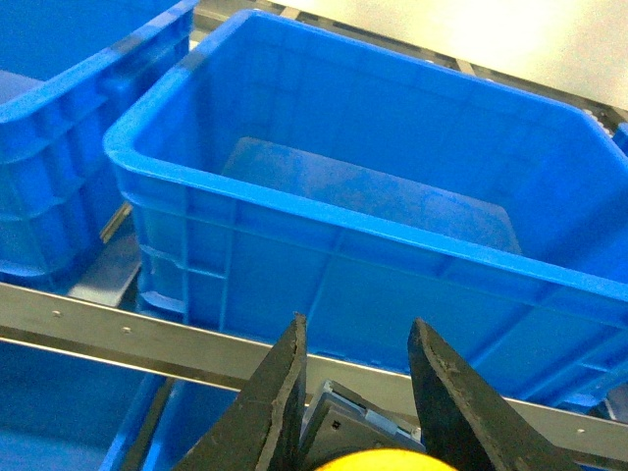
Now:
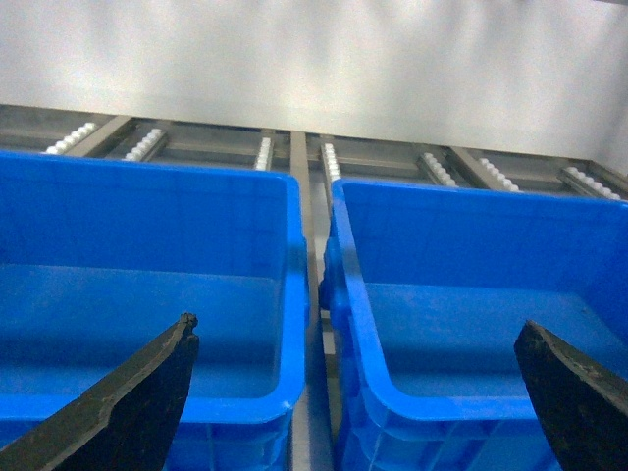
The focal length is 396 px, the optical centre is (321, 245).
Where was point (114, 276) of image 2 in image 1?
[353, 172]
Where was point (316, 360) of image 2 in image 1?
hidden
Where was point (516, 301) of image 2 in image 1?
out of view
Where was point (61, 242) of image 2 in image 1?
[316, 129]
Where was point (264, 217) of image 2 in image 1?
[522, 142]
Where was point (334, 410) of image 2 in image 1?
hidden
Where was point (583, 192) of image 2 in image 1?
out of view
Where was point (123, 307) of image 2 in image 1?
[372, 203]
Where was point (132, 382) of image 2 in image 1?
on the gripper
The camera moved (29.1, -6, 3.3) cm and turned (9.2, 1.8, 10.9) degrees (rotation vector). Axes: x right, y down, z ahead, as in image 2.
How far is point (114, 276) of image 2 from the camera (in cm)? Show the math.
Match in image 1: (353, 172)
Lens distortion: small
Without the rotation = (353, 172) rotated by (-9.2, -1.8, -10.9) degrees = (332, 233)
Disparity in x = 332 - 114 = 218 px
Pixels from centre = 332 - 321 = 11 px
Depth = (focal length * move right - pixels from centre * move ahead) / disparity = (396 * 29.1 - 11 * 3.3) / 218 = (11523.6 - 36.3) / 218 = 11487.3 / 218 = 52.7 cm
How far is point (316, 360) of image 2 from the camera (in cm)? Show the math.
Match in image 1: hidden, so can't triangulate
Estimated depth: about 43.8 cm
